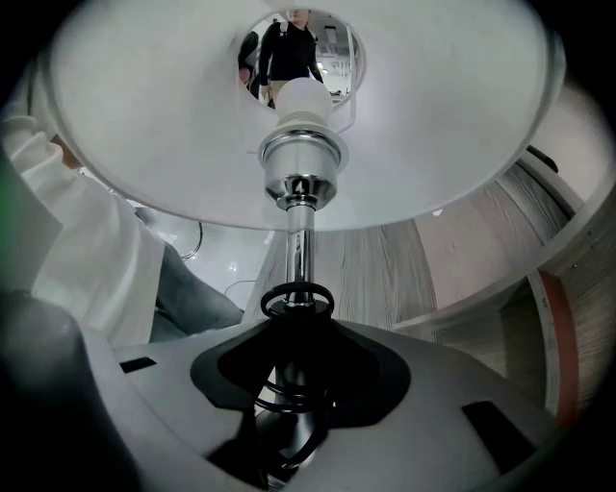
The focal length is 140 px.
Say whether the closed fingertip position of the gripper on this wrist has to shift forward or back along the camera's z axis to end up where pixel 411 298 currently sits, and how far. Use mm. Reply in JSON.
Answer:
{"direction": "forward", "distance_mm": 210}

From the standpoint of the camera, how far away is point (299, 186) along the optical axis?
9.3 centimetres

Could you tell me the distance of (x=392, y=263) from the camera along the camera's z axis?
37.8cm

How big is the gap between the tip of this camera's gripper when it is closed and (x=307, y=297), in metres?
0.027

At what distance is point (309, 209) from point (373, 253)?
0.364 meters

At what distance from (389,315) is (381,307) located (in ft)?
0.091

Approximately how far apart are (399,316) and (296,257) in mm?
344

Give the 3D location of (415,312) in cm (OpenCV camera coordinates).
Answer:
(26.7, 16.9, 29.3)

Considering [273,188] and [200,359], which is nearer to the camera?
[200,359]

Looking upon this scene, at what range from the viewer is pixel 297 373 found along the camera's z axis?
0.078 meters

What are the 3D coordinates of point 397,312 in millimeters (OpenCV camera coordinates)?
(215, 164, 299)

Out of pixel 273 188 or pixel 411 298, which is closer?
pixel 273 188

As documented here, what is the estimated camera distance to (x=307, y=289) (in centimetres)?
8.6

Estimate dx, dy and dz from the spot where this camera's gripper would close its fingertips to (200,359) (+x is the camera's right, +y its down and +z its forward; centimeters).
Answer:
(-4.0, -0.2, -6.2)

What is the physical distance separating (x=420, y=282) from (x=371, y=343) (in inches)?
15.89

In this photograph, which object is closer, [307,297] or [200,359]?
[200,359]

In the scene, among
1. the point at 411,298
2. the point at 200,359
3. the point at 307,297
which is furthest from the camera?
the point at 411,298

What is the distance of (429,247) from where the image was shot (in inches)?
14.72

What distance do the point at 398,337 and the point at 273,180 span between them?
4.88 inches

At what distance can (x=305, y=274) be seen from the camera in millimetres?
93

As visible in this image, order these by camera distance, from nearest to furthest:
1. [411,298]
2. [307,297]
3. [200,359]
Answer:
1. [200,359]
2. [307,297]
3. [411,298]

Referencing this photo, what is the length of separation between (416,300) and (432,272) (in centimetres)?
11.0

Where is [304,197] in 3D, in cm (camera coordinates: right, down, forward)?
(-0.2, -3.2, 9.6)

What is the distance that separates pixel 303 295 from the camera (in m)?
0.088

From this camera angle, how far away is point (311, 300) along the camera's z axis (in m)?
0.091

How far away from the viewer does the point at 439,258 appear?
12.82 inches
